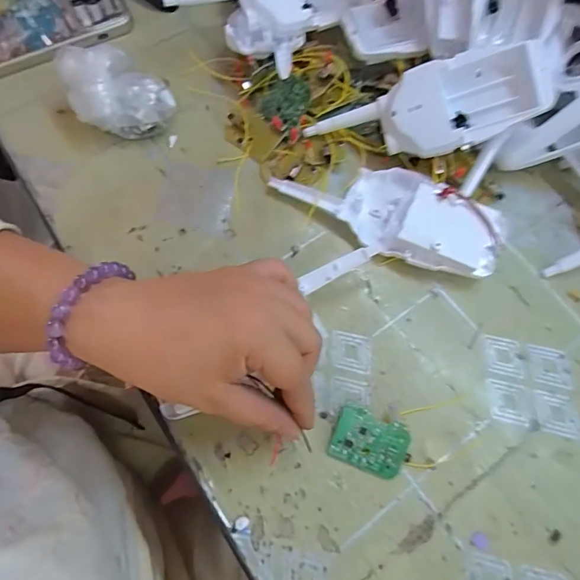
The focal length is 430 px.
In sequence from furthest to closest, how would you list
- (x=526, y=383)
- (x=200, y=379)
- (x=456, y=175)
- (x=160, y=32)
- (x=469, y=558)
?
(x=160, y=32), (x=456, y=175), (x=526, y=383), (x=469, y=558), (x=200, y=379)

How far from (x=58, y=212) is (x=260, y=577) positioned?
28.3 centimetres

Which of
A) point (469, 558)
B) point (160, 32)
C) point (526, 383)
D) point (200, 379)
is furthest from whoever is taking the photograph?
point (160, 32)

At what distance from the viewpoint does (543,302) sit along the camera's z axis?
0.969 feet

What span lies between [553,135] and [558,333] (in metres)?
0.141

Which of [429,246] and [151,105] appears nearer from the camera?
[429,246]

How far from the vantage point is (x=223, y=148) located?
344mm

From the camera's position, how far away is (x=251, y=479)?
0.820 ft

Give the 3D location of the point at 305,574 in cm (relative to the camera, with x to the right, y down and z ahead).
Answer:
(0.9, 15.5, 23.1)

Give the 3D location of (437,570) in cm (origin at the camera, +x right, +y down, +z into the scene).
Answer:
(8.0, 15.4, 23.3)

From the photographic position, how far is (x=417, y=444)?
0.258m

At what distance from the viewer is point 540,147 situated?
1.013ft

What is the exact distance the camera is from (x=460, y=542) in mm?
238

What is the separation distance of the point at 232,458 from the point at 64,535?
11.0 centimetres

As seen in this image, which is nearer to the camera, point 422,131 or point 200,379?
point 200,379

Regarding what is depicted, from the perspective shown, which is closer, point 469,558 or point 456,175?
point 469,558

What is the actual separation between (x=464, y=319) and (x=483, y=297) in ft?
0.074

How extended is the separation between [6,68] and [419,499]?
1.543 feet

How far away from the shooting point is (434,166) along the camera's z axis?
12.58 inches

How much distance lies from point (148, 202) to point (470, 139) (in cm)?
24.0

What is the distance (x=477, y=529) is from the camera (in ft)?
0.788

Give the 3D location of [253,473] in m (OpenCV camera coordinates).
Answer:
(-0.021, 0.108, 0.251)

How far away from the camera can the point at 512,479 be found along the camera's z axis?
250 mm
